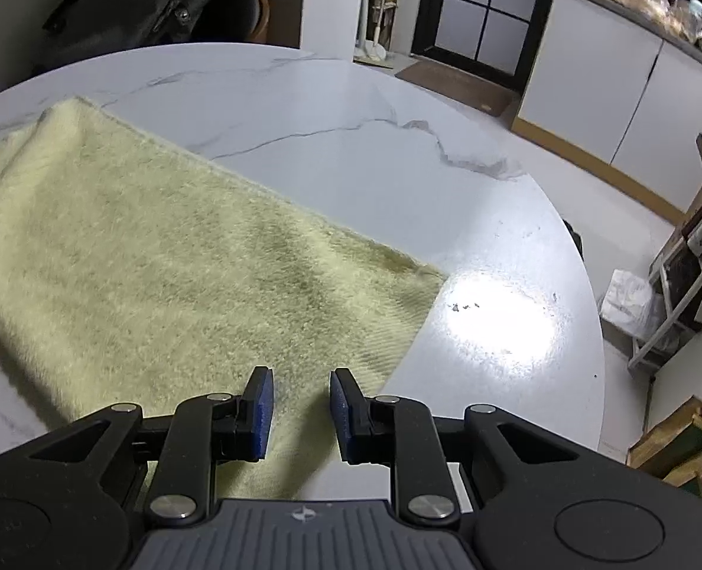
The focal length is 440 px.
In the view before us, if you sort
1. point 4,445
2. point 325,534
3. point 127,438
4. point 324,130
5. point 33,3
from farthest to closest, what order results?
point 33,3 > point 324,130 > point 4,445 > point 127,438 > point 325,534

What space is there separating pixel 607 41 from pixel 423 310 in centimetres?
179.9

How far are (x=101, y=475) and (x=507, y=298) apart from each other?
213mm

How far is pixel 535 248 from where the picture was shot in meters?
0.26

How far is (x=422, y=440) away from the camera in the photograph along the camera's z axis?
8.0cm

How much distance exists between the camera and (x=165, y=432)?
0.08 meters

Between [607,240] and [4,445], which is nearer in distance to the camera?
[4,445]

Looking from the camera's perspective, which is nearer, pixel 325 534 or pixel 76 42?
pixel 325 534

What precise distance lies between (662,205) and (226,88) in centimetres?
202.3

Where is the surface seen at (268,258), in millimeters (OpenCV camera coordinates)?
(-41, -13, 214)

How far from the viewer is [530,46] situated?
76.51 inches

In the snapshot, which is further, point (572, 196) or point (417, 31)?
point (417, 31)

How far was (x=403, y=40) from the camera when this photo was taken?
7.415 feet

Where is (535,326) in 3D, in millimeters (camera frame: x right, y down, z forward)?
(99, 22, 219)

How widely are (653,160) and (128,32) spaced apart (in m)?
1.97

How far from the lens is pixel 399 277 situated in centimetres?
22.5

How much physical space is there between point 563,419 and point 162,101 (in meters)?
0.36

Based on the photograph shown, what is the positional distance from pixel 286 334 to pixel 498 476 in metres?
0.14

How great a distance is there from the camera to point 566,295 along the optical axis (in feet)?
0.78

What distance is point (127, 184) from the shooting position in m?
0.23

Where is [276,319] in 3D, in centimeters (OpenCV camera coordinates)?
(-3.3, 1.6, 19.3)

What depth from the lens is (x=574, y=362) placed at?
20.7 centimetres

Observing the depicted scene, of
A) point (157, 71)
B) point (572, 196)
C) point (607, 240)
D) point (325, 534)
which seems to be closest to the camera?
point (325, 534)
